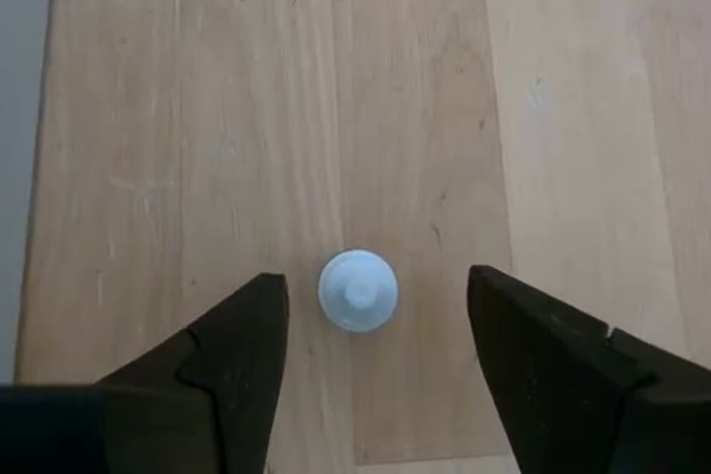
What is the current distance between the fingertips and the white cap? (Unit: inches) 0.4 inches.
